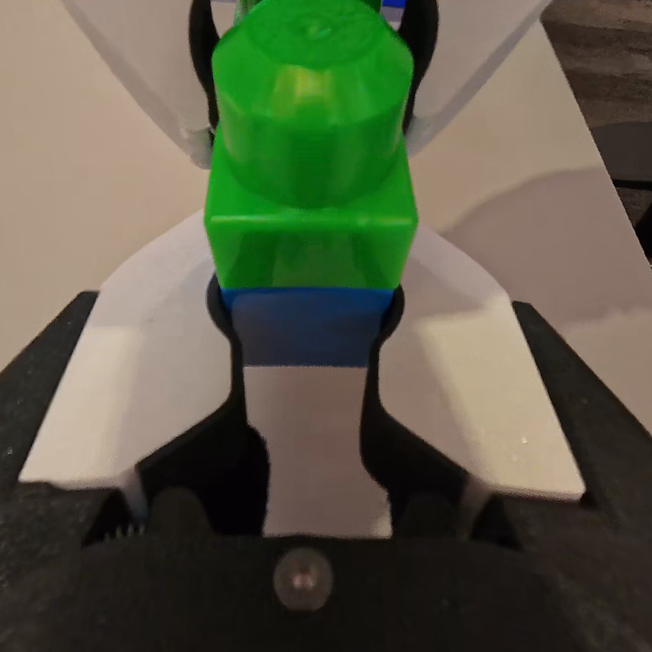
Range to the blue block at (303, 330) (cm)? 10.0
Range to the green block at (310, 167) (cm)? 5.9
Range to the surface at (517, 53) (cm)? 44.6
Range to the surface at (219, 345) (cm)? 8.3
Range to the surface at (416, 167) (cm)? 36.6
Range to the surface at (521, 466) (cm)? 7.0
